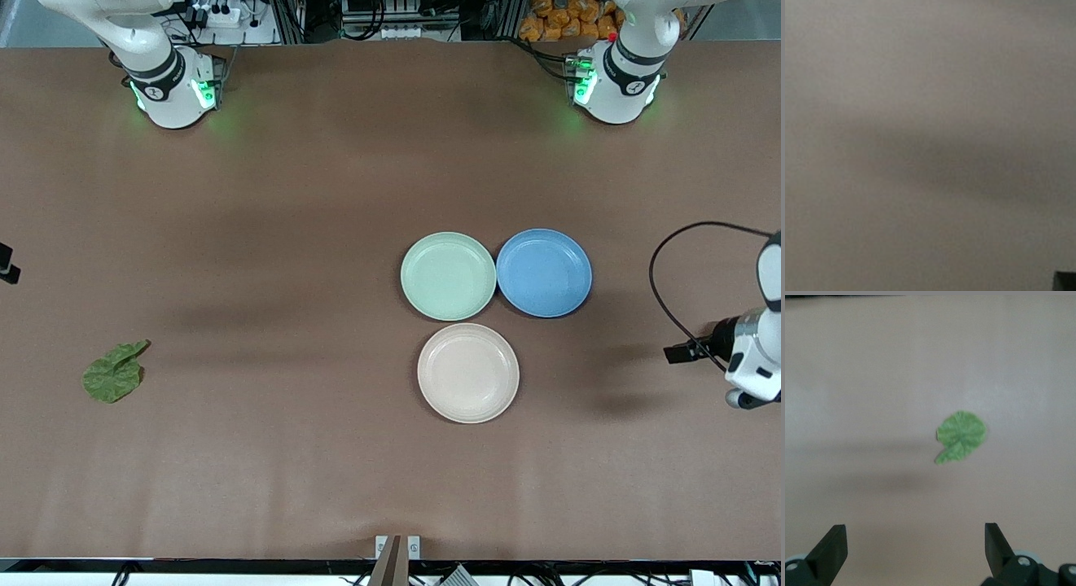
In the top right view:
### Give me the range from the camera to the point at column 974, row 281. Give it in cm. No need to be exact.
around 32 cm

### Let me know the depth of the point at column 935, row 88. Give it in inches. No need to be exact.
around 11 in

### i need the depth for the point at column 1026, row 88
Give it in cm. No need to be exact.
around 27 cm

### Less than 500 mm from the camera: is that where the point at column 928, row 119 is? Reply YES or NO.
YES

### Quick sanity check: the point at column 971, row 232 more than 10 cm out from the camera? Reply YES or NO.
YES

